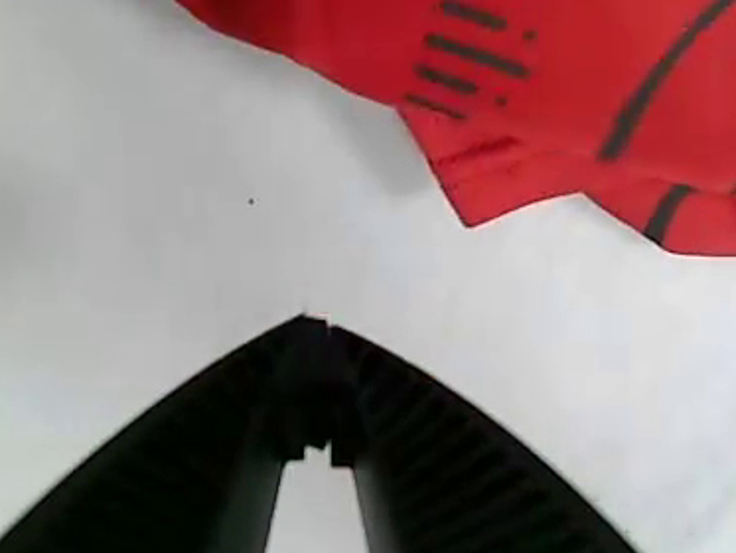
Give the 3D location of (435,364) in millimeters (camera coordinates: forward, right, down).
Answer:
(199, 15, 19)

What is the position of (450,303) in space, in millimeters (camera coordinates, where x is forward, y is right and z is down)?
(190, 17, 6)

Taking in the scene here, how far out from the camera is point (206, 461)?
0.332ft

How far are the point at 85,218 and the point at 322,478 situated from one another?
8.4 centimetres

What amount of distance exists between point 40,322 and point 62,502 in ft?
0.354

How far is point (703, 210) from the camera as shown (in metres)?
0.181

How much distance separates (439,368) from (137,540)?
0.384ft

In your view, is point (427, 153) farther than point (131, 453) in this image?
Yes

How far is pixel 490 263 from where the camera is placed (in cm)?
18.6

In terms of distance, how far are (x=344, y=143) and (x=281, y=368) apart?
0.069 meters

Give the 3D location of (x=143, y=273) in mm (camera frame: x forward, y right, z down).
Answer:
(185, -46, -1)

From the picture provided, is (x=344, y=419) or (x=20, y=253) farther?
(x=20, y=253)

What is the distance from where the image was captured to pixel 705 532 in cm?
22.4

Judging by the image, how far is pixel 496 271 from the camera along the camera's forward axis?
187mm

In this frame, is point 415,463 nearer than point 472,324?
Yes

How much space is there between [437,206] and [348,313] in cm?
3.0

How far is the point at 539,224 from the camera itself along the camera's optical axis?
0.186 m

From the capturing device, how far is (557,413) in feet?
0.674

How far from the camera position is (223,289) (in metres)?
0.187

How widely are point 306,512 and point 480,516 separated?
0.135 metres

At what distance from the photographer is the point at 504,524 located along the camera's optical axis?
9.2 centimetres
